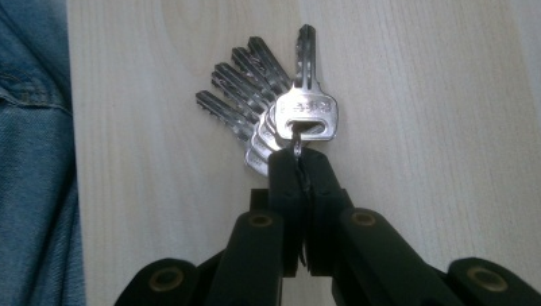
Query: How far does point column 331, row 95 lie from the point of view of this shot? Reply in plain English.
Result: I'd estimate 12.0 centimetres.
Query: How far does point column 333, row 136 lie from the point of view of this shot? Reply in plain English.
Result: I'd estimate 11.7 centimetres.
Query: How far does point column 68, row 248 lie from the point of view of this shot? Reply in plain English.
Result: I'd estimate 16.4 centimetres.
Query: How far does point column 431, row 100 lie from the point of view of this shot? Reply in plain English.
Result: I'd estimate 11.6 centimetres.
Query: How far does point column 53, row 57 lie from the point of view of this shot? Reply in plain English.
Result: I'd estimate 19.6 centimetres.
